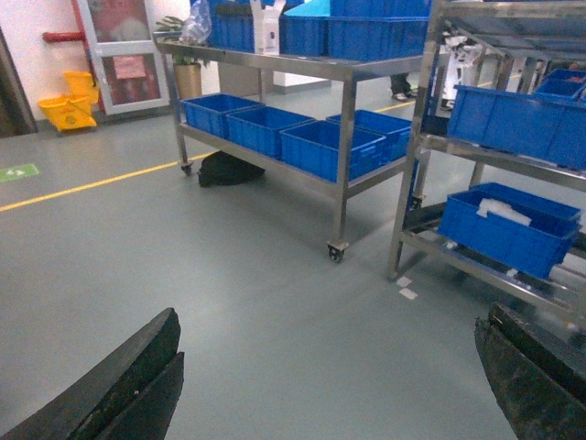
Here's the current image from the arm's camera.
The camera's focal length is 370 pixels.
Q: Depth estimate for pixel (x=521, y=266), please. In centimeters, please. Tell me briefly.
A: From the lens, pixel (x=521, y=266) is about 132.1 cm away.
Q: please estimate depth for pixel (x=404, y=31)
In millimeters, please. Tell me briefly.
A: The camera is separated from pixel (x=404, y=31) by 1552 mm.
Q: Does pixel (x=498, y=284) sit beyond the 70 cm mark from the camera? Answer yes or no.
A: Yes.
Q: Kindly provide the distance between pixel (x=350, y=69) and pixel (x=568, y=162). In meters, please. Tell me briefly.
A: The vector from pixel (x=350, y=69) to pixel (x=568, y=162) has a length of 0.767 m.
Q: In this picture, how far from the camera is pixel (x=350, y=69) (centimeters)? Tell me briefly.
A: The distance from the camera to pixel (x=350, y=69) is 134.8 cm.
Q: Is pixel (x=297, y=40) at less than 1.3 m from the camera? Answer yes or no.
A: No.
